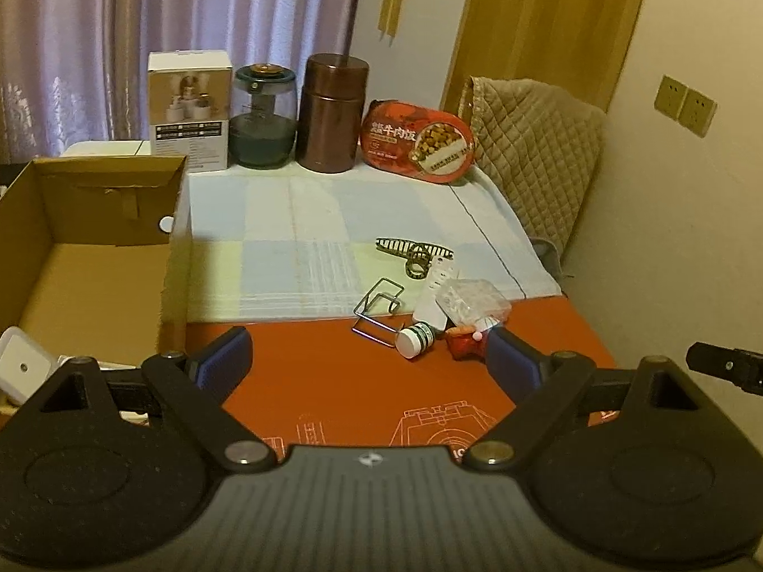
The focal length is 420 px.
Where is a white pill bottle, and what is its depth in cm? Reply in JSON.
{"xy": [415, 338], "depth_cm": 42.0}
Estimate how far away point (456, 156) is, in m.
0.741
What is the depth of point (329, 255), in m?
0.552
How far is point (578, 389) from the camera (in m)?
0.077
